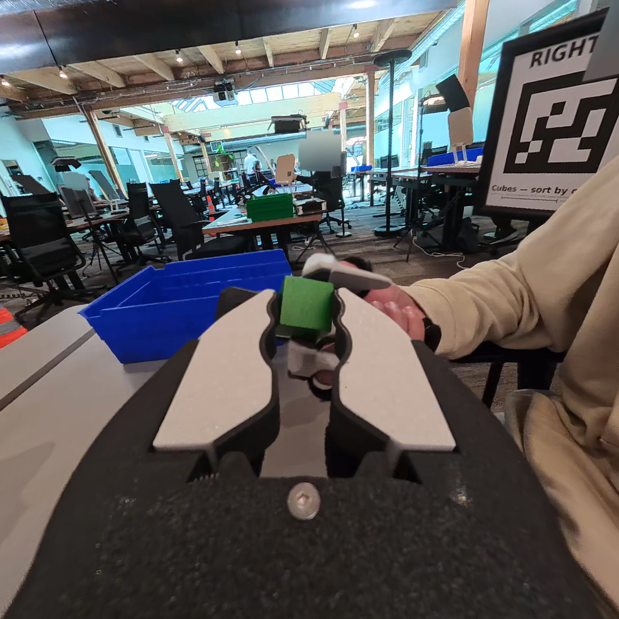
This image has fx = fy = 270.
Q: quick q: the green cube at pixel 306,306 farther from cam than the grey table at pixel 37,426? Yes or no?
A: No
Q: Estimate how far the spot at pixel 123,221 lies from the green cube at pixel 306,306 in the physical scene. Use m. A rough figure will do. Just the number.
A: 4.3
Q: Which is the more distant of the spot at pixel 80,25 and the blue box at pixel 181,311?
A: spot at pixel 80,25
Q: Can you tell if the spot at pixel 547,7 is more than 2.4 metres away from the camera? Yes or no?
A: Yes
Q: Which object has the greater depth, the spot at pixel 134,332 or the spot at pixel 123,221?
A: spot at pixel 123,221
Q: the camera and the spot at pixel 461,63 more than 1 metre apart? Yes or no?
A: Yes
